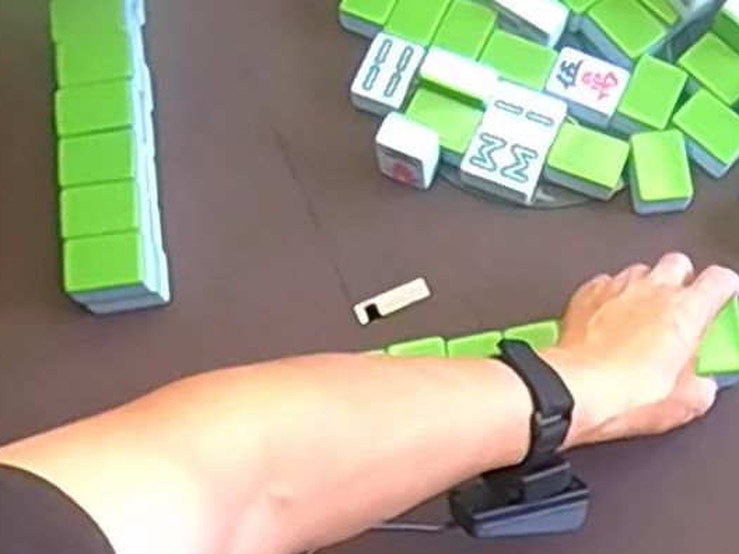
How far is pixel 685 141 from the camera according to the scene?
678 millimetres

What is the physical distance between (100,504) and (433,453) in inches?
7.34

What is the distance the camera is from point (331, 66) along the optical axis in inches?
29.47

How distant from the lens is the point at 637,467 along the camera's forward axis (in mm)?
667

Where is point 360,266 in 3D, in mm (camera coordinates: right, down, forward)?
(-4, -7, 696)

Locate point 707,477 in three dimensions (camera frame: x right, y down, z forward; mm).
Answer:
(230, 136, 665)

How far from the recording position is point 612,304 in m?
0.572

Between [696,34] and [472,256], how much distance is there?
0.740 feet

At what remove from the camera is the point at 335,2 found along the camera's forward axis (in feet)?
2.481

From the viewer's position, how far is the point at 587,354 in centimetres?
54.9

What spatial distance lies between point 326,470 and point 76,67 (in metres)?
0.408

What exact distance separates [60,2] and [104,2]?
3.6 centimetres

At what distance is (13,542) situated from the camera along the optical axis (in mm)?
262

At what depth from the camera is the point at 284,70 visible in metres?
0.763

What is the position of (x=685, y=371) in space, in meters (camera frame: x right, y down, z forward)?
(0.181, 0.054, 0.561)

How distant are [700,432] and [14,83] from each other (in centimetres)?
53.4

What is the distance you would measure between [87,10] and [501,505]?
1.457ft

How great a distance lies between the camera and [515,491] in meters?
0.513
